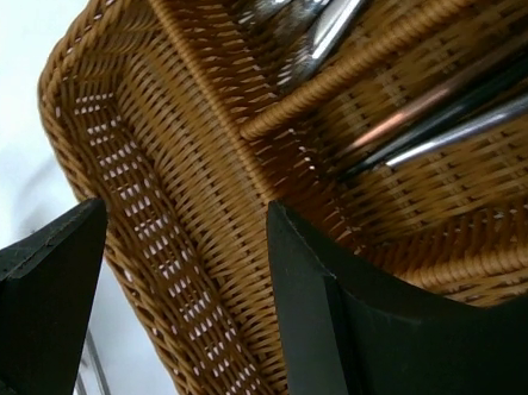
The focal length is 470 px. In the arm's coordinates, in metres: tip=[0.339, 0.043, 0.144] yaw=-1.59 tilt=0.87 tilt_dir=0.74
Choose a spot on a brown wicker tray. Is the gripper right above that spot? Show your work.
Brown wicker tray: pixel (168, 176)
Going straight down, the gripper lands at: (341, 136)
Offset right in the image ≈ -0.114 m
Offset up in the image ≈ -0.045 m
Image right, in the arm's axes = (cos(yaw), sin(yaw)) = (cos(-1.59), sin(-1.59)) = (-0.019, -1.000)
Image up, in the arm's axes = (-sin(yaw), cos(yaw)) = (1.000, -0.019)
Move = offset right × image right + offset up × image up = -0.114 × (-0.019, -1.000) + (-0.045) × (1.000, -0.019) = (-0.043, 0.115) m
New position = tip + move = (0.339, 0.043) + (-0.043, 0.115) = (0.296, 0.158) m
Length of the move = √((-0.043)² + 0.115²) = 0.123 m
Lined up (within 0.02 m)? 0.123 ≥ 0.02, so no
